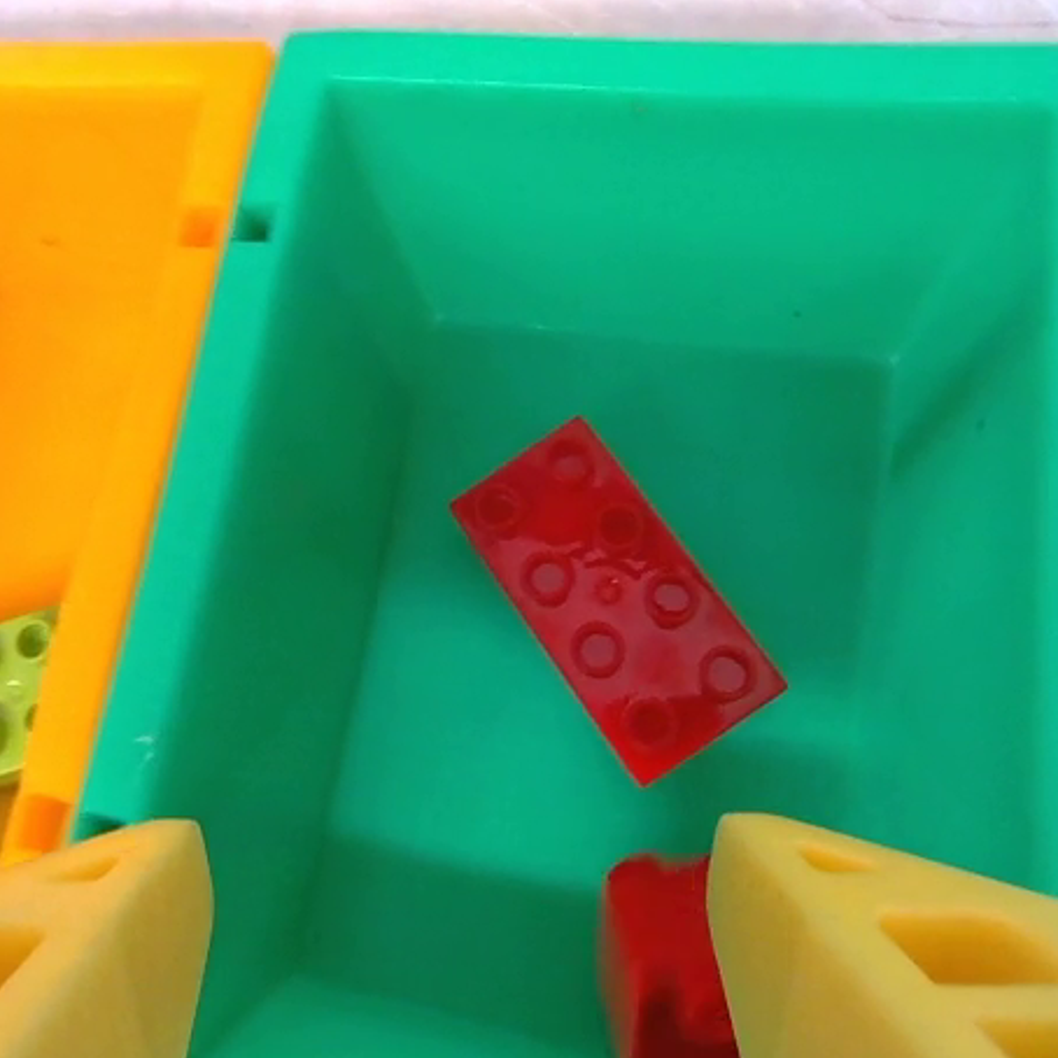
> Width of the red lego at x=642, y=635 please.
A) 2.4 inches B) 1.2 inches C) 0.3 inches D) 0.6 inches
B
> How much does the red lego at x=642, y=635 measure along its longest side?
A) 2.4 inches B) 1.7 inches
A
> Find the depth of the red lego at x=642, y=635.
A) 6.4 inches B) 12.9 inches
A
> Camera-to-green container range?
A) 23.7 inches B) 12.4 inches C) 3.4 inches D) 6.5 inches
D
